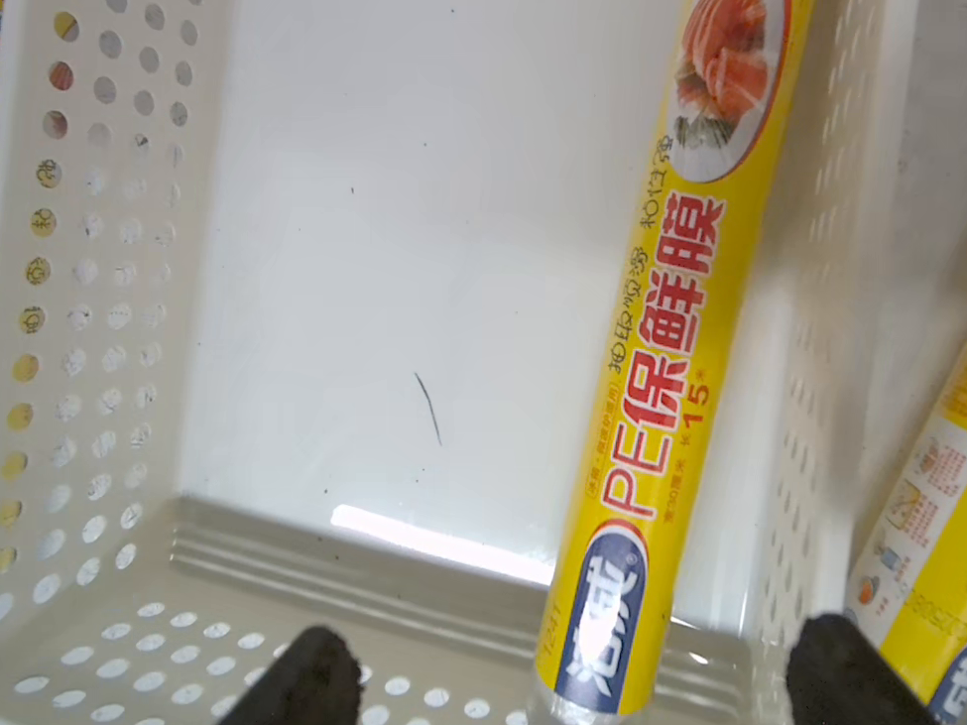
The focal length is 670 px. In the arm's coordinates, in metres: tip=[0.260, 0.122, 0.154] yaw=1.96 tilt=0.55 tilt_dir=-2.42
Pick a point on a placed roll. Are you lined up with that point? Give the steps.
Placed roll: pixel (696, 262)
Going straight down, the gripper lands at: (624, 493)
Gap right in the picture ≈ 0.021 m
Gap up in the picture ≈ 0.064 m
Picture right, in the arm's axes = (cos(yaw), sin(yaw)) = (cos(1.96), sin(1.96)) = (-0.379, 0.925)
Picture up, in the arm's axes = (-sin(yaw), cos(yaw)) = (-0.925, -0.379)
Move = gap right × picture right + gap up × picture up = 0.021 × (-0.379, 0.925) + 0.064 × (-0.925, -0.379) = (-0.067, -0.005) m
Target = tip + move = (0.260, 0.122) + (-0.067, -0.005) = (0.193, 0.117) m
Length of the move = √((-0.067)² + (-0.005)²) = 0.067 m
Lined up (within 0.02 m)? 0.067 ≥ 0.02, so no
